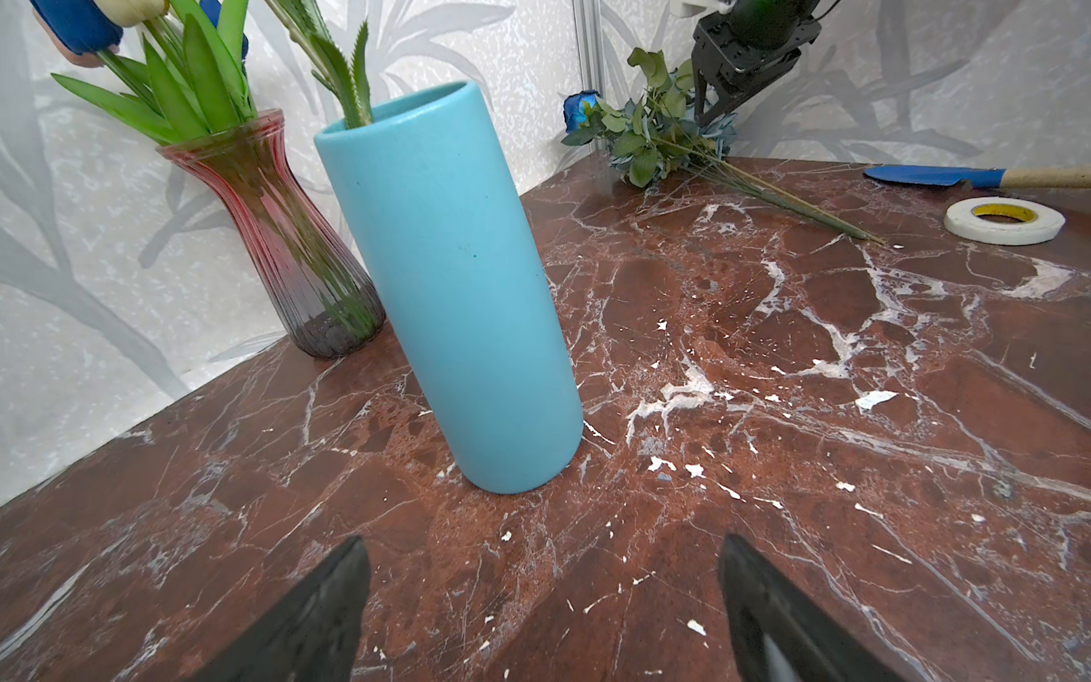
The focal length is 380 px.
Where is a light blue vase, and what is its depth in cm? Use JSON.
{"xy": [418, 171], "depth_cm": 14.7}
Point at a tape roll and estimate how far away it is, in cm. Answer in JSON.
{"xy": [998, 233], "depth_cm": 34.2}
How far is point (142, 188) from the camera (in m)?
0.40
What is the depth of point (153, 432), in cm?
40.2
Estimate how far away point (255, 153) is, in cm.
32.8
